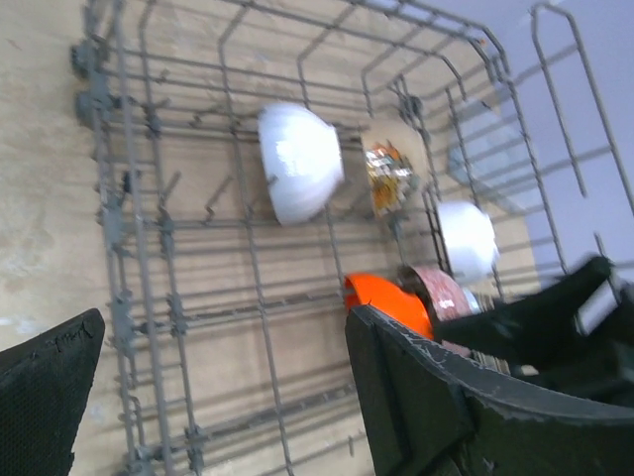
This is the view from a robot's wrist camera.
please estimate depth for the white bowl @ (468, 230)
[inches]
19.1 in
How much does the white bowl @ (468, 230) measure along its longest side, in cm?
9.6 cm
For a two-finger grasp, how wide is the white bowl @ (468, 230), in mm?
58 mm
